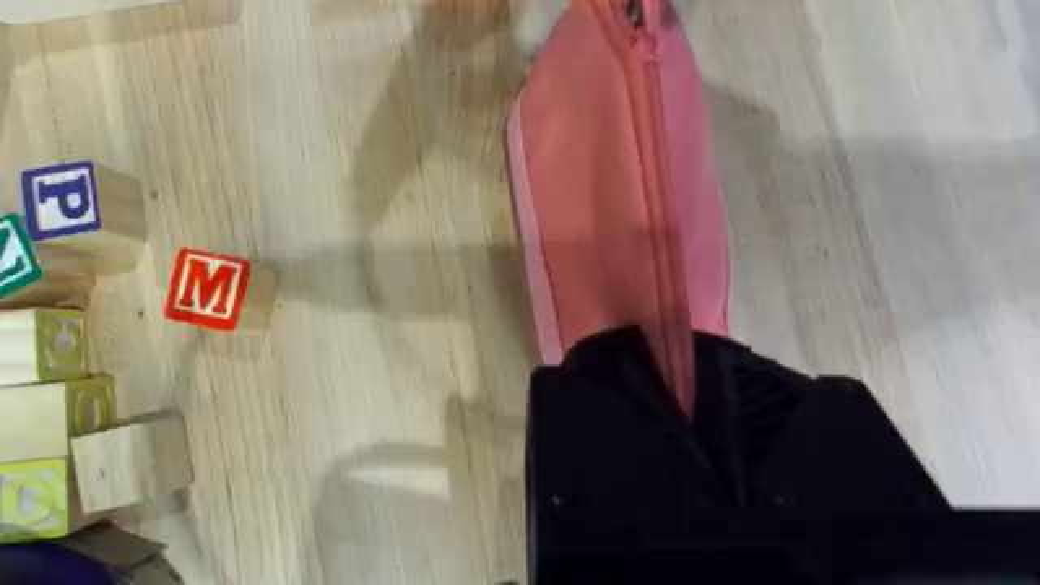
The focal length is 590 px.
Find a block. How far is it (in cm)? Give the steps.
Position in the image: (221, 293)
Opposite edges: (214, 329), (230, 257)
Apparent span = √((230 - 214)² + (329 - 257)²) = 74 px
Real span ≈ 2.9 cm
Distance = focal length × real span / apparent span = 590 × 2.9 / 74 = 23.1 cm
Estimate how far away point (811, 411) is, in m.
0.151
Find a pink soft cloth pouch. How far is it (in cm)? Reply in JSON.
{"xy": [611, 164], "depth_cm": 18.8}
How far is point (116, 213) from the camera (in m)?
0.248
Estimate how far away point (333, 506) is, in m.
0.259
